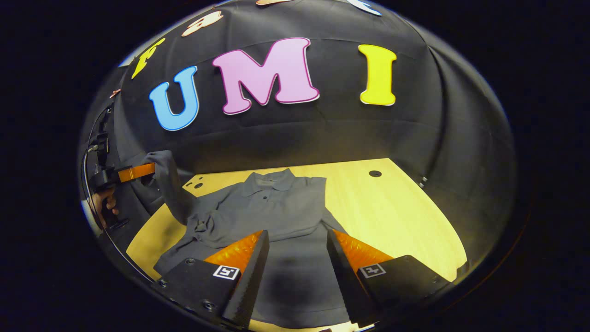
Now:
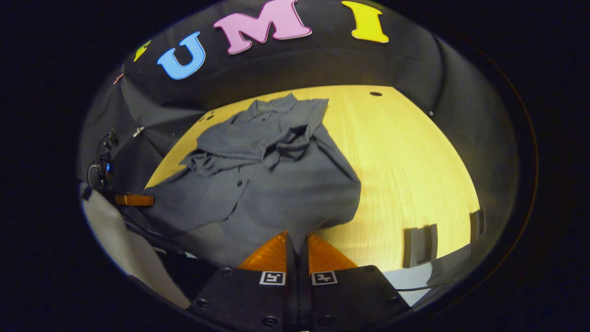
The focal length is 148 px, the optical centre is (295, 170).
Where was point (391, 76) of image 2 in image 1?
[388, 145]
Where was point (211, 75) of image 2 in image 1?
[203, 136]
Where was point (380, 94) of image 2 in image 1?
[383, 170]
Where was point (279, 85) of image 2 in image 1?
[277, 160]
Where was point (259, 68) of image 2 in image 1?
[255, 139]
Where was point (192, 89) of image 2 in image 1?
[181, 148]
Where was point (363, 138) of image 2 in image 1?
[376, 241]
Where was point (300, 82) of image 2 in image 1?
[299, 158]
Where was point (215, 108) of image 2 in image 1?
[205, 173]
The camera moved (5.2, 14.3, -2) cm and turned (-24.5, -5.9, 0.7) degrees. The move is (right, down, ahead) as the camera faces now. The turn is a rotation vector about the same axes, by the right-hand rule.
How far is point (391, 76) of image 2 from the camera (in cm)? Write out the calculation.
In image 1: (388, 145)
Lens distortion: too large to triangulate
Depth by eye ≈ 44.6 cm
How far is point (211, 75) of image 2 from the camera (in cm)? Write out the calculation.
In image 1: (203, 136)
Lens distortion: too large to triangulate
Depth by eye ≈ 49.0 cm
